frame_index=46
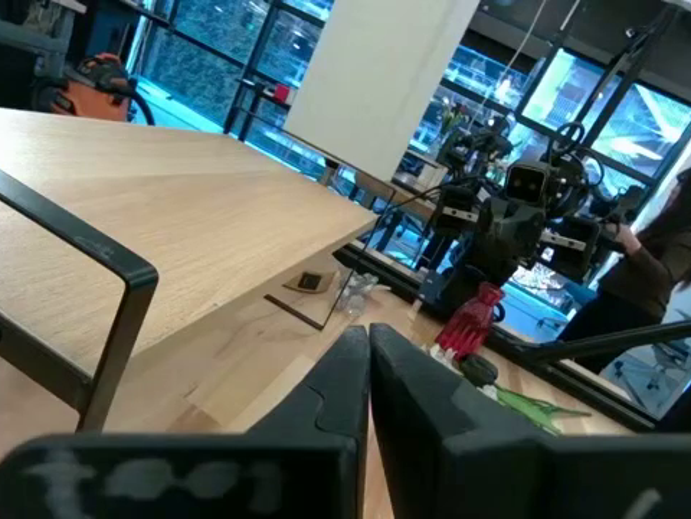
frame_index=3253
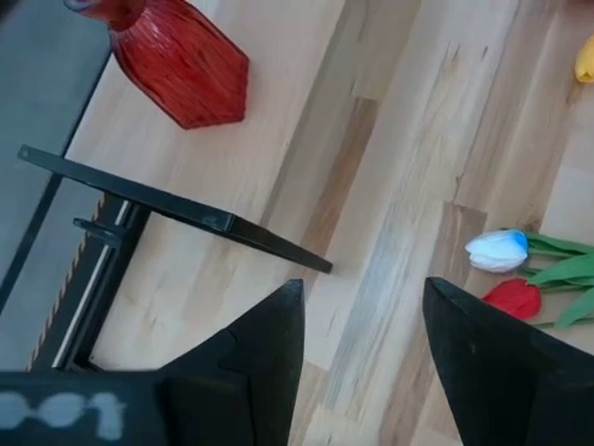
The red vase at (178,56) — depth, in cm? 24.2
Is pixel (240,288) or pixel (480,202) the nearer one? pixel (480,202)
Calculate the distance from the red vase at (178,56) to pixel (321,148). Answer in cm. 20.7
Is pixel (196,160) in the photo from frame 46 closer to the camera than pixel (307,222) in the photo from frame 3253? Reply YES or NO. YES
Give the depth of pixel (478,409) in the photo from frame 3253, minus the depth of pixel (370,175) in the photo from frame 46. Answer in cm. -48.7
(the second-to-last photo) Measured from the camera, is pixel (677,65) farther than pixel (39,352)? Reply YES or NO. YES
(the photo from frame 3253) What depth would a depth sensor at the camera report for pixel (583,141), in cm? 32.6
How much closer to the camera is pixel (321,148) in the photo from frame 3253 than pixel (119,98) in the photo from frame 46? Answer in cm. 295.8
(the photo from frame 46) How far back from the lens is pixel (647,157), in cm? 378.8
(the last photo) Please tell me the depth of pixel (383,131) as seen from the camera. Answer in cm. 40.1
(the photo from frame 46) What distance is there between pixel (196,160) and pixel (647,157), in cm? 432.6
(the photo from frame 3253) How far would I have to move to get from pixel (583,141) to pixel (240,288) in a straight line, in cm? 34.9
